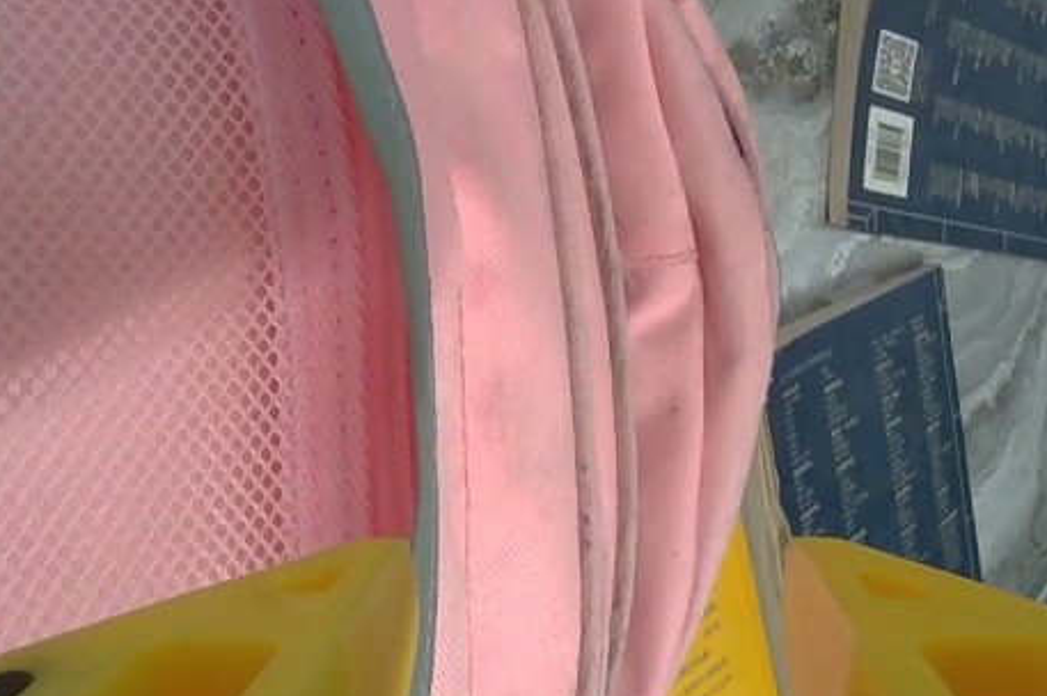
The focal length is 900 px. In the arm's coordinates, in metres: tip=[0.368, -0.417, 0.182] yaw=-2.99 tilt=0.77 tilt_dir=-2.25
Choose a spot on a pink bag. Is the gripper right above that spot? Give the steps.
Pink bag: at (303, 202)
Spot straight below the gripper: (422, 507)
Gap right in the picture ≈ -0.017 m
Gap up in the picture ≈ 0.044 m
Picture right, in the arm's axes = (cos(yaw), sin(yaw)) = (cos(-2.99), sin(-2.99)) = (-0.989, -0.151)
Picture up, in the arm's axes = (-sin(yaw), cos(yaw)) = (0.151, -0.989)
Move = gap right × picture right + gap up × picture up = -0.017 × (-0.989, -0.151) + 0.044 × (0.151, -0.989) = (0.023, -0.041) m
New position = tip + move = (0.368, -0.417) + (0.023, -0.041) = (0.391, -0.458) m
Length of the move = √(0.023² + (-0.041)²) = 0.047 m
Lined up (within 0.02 m)? 0.047 ≥ 0.02, so no
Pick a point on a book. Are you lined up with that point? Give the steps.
Book: at (970, 72)
Spot straight below the gripper: (422, 507)
Gap right in the picture ≈ 0.304 m
Gap up in the picture ≈ 0.125 m
Picture right, in the arm's axes = (cos(yaw), sin(yaw)) = (cos(-2.99), sin(-2.99)) = (-0.989, -0.151)
Picture up, in the arm's axes = (-sin(yaw), cos(yaw)) = (0.151, -0.989)
Move = gap right × picture right + gap up × picture up = 0.304 × (-0.989, -0.151) + 0.125 × (0.151, -0.989) = (-0.282, -0.170) m
New position = tip + move = (0.368, -0.417) + (-0.282, -0.170) = (0.086, -0.587) m
Length of the move = √((-0.282)² + (-0.170)²) = 0.329 m
Lined up (within 0.02 m)? 0.329 ≥ 0.02, so no
